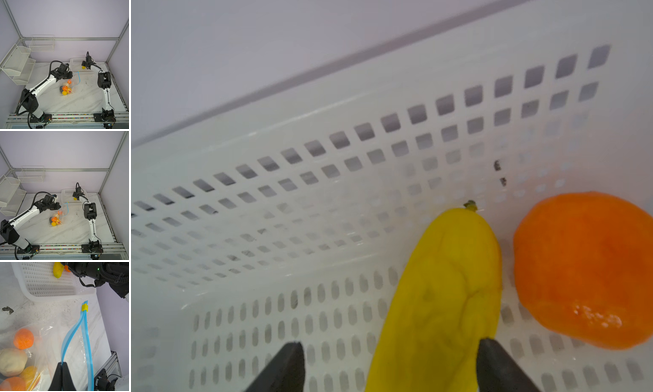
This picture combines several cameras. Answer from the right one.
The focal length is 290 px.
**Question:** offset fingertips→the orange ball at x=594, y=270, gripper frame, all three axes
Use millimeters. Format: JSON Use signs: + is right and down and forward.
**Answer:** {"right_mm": 82, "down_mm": -12, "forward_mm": 24}

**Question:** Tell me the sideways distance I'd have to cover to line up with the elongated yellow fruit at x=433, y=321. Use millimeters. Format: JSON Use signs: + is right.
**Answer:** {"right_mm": 21}

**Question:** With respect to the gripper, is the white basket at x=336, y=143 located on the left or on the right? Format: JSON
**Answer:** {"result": "left"}

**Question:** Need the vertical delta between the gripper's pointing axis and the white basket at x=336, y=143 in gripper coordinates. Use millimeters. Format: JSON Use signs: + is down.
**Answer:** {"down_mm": -51}

